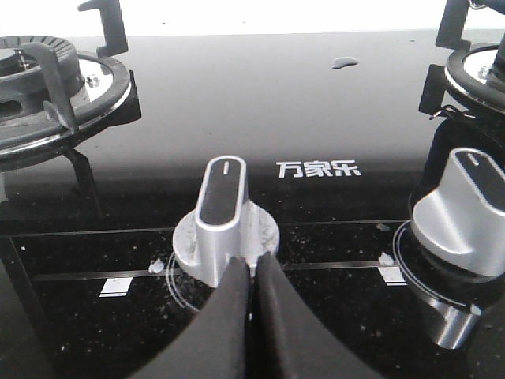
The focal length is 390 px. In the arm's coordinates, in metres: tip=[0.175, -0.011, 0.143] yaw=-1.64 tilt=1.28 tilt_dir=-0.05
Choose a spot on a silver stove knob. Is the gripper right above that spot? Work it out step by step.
Silver stove knob: at (223, 218)
Where the gripper would land: (254, 348)
Error right in the image ~ -0.009 m
Error up in the image ~ 0.022 m
Image right, in the arm's axes = (cos(yaw), sin(yaw)) = (cos(-1.64), sin(-1.64)) = (-0.069, -0.998)
Image up, in the arm's axes = (-sin(yaw), cos(yaw)) = (0.998, -0.069)
Move = error right * image right + error up * image up = -0.009 * (-0.069, -0.998) + 0.022 * (0.998, -0.069) = (0.023, 0.007) m
Goal = tip + move = (0.175, -0.011) + (0.023, 0.007) = (0.198, -0.004) m
Distance to move = sqrt(0.023**2 + 0.007**2) = 0.024 m
Lined up (within 0.02 m)? 0.024 >= 0.02, so no
